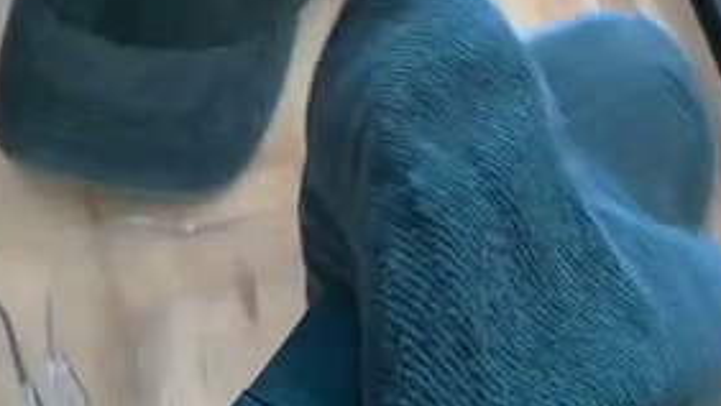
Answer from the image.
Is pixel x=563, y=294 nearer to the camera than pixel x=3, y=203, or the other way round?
pixel x=563, y=294
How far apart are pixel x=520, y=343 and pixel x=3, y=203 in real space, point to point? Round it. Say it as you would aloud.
forty centimetres
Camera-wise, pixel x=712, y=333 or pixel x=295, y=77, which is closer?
pixel x=712, y=333
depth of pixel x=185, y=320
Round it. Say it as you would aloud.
forty-one centimetres
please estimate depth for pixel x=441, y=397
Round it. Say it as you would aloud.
seven centimetres
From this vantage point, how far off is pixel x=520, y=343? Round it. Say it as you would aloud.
eight centimetres
